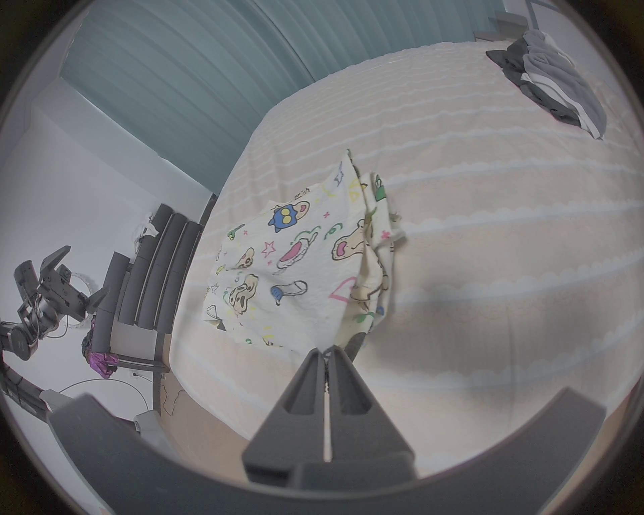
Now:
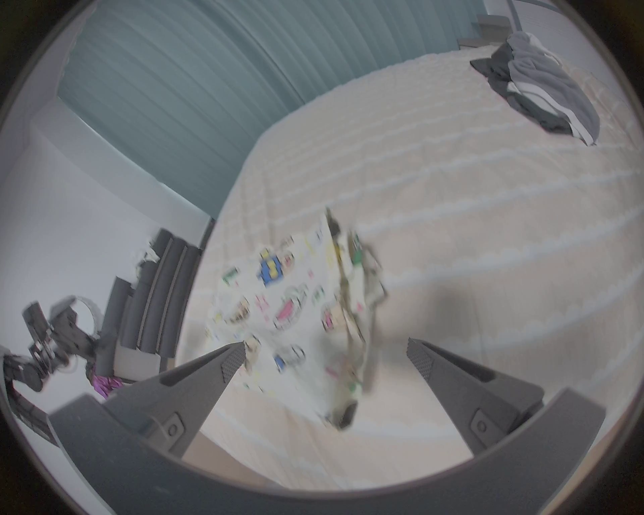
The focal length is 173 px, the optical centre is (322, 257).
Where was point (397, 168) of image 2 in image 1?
[414, 134]
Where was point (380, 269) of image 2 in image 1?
[399, 217]
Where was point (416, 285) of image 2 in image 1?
[436, 232]
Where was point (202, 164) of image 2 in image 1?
[207, 139]
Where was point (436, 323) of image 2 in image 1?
[458, 268]
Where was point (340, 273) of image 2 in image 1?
[365, 204]
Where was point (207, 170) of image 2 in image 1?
[211, 146]
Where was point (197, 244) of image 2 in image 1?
[198, 221]
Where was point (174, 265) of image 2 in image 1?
[174, 241]
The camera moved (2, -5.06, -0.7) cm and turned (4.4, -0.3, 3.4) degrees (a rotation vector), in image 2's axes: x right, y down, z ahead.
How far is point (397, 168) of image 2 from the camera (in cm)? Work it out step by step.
Match in image 1: (414, 134)
Lens distortion: too large to triangulate
Estimated depth ≈ 25.4 cm
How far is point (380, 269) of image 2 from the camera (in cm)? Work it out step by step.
Match in image 1: (399, 217)
Lens distortion: small
Corrected for the turn = (399, 217) rotated by (-4.4, 0.3, -3.4) degrees = (397, 226)
Shift in y = 226 − 269 = -43 px
Pixels from centre = 226 − 257 = -31 px
Depth = (focal length × move down − pixels from centre × move ahead) ÷ shift = (173 × (-5.06) − (-31) × (-0.7)) ÷ (-43) = (-875.38 − 21.7) ÷ (-43) = -897.08 ÷ (-43) = 20.9 cm
